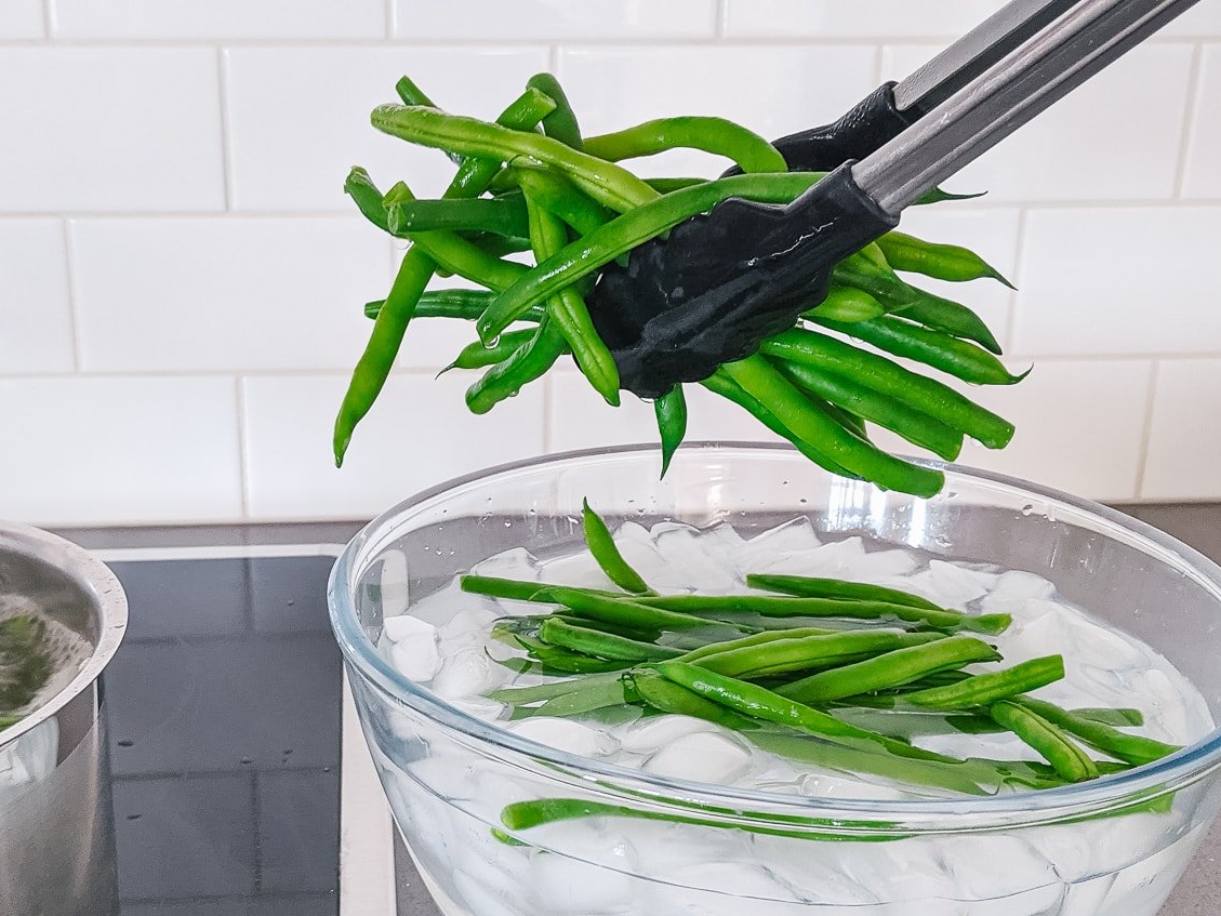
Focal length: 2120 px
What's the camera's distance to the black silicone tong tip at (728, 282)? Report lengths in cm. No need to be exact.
Close to 53 cm.
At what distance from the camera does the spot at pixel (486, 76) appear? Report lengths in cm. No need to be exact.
About 93 cm.
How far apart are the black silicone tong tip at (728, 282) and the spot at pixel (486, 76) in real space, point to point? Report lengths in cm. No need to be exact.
About 44 cm, straight-line.
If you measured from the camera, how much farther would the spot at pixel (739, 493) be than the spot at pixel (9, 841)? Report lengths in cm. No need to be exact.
The spot at pixel (739, 493) is 19 cm farther back.
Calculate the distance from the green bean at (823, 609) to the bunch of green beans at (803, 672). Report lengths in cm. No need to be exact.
5 cm
